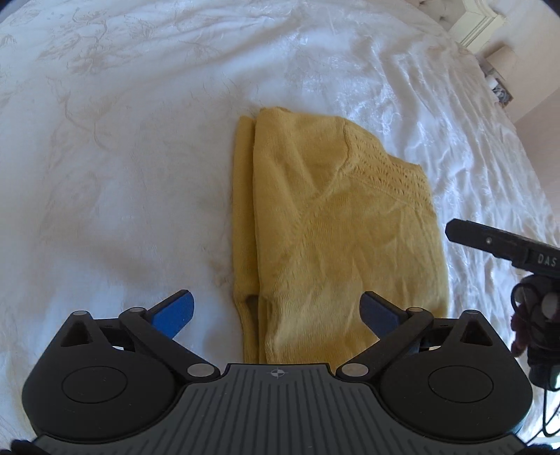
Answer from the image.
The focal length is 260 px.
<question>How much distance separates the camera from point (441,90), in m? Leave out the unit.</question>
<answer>0.507</answer>
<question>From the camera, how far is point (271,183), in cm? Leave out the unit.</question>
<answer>20.6</answer>
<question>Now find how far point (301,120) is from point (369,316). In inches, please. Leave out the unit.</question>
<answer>7.7</answer>
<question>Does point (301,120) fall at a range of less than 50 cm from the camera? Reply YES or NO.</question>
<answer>YES.</answer>
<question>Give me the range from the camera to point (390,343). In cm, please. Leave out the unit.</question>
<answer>7.2</answer>
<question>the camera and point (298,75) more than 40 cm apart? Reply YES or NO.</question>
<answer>NO.</answer>
